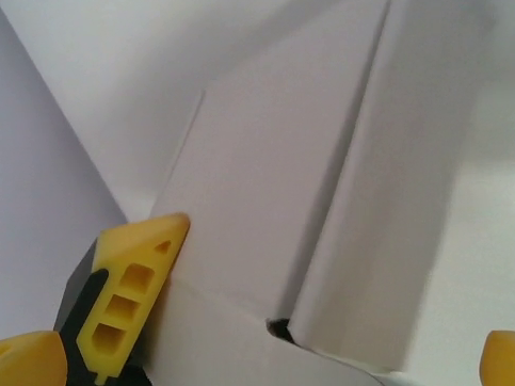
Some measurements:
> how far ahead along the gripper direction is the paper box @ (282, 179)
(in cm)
Something like 2.8 centimetres.
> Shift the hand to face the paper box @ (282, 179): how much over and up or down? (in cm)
I'd say 0.1 centimetres right and 2.9 centimetres up.
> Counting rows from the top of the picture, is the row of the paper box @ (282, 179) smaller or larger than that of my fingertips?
The row number is smaller for the paper box @ (282, 179).
